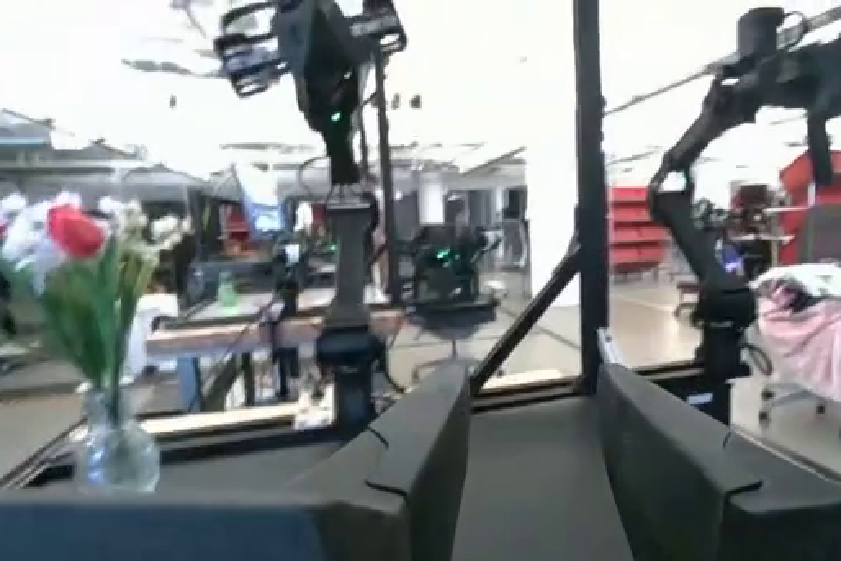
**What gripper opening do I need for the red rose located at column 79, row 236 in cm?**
3.4 centimetres

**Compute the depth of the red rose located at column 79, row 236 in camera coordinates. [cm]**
46.2 centimetres

